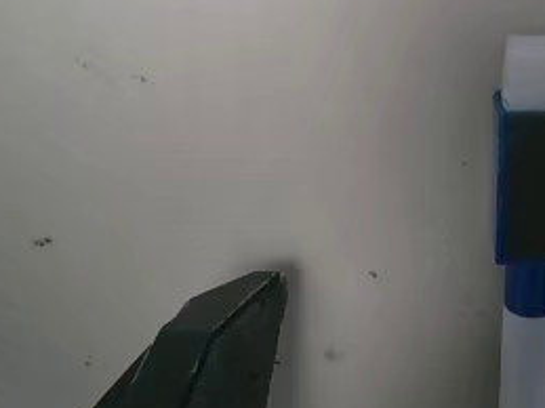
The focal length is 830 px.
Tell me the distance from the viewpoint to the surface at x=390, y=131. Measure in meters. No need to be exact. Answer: About 0.12 m
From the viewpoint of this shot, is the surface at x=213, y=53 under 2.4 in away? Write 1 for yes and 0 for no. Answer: 0
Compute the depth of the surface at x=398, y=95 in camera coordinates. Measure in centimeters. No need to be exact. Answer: About 12 cm
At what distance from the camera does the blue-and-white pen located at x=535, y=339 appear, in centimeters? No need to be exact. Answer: About 13 cm
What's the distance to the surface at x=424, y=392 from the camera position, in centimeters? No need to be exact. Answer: About 14 cm
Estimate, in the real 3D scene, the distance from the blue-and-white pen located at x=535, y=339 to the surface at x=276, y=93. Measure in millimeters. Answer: About 56 mm
